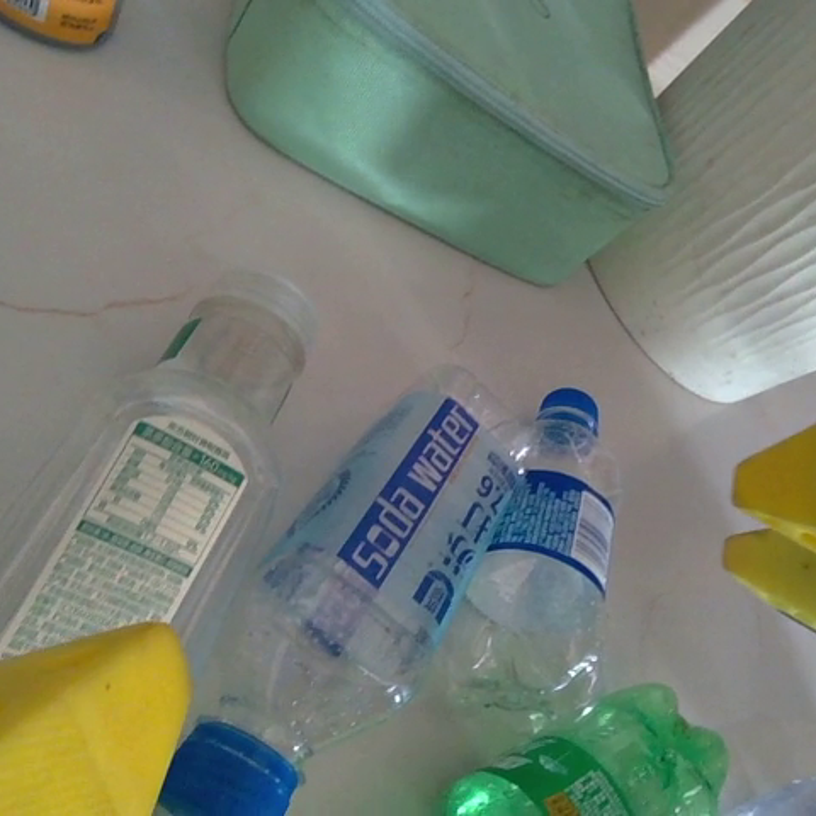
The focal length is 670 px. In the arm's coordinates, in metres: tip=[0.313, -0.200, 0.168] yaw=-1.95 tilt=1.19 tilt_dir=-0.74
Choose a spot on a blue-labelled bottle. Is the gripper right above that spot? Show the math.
Blue-labelled bottle: pixel (349, 604)
Going straight down, the gripper lands at: (227, 745)
Error right in the picture ≈ 0.021 m
Error up in the picture ≈ 0.036 m
Picture right, in the arm's axes = (cos(yaw), sin(yaw)) = (cos(-1.95), sin(-1.95)) = (-0.370, -0.929)
Picture up, in the arm's axes = (-sin(yaw), cos(yaw)) = (0.929, -0.370)
Move = error right * picture right + error up * picture up = 0.021 * (-0.370, -0.929) + 0.036 * (0.929, -0.370) = (0.026, -0.033) m
Goal = tip + move = (0.313, -0.200) + (0.026, -0.033) = (0.339, -0.233) m
Distance to move = sqrt(0.026^2 + (-0.033)^2) = 0.042 m
Lined up (within 0.02 m)? 0.042 >= 0.02, so no
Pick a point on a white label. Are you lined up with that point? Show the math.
White label: pixel (126, 560)
Going straight down, the gripper lands at: (227, 745)
Error right in the picture ≈ -0.038 m
Error up in the picture ≈ 0.032 m
Picture right, in the arm's axes = (cos(yaw), sin(yaw)) = (cos(-1.95), sin(-1.95)) = (-0.370, -0.929)
Picture up, in the arm's axes = (-sin(yaw), cos(yaw)) = (0.929, -0.370)
Move = error right * picture right + error up * picture up = -0.038 * (-0.370, -0.929) + 0.032 * (0.929, -0.370) = (0.044, 0.023) m
Goal = tip + move = (0.313, -0.200) + (0.044, 0.023) = (0.357, -0.177) m
Distance to move = sqrt(0.044^2 + 0.023^2) = 0.050 m
Lined up (within 0.02 m)? 0.050 >= 0.02, so no
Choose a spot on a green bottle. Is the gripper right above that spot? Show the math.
Green bottle: pixel (629, 760)
Going straight down, the gripper lands at: (227, 745)
Error right in the picture ≈ 0.134 m
Error up in the picture ≈ 0.005 m (measured parallel to the ground, though from here the point appears below the landing spot)
Picture right, in the arm's axes = (cos(yaw), sin(yaw)) = (cos(-1.95), sin(-1.95)) = (-0.370, -0.929)
Picture up, in the arm's axes = (-sin(yaw), cos(yaw)) = (0.929, -0.370)
Move = error right * picture right + error up * picture up = 0.134 * (-0.370, -0.929) + 0.005 * (0.929, -0.370) = (-0.045, -0.126) m
Goal = tip + move = (0.313, -0.200) + (-0.045, -0.126) = (0.268, -0.326) m
Distance to move = sqrt((-0.045)^2 + (-0.126)^2) = 0.134 m
Lined up (within 0.02 m)? 0.134 >= 0.02, so no
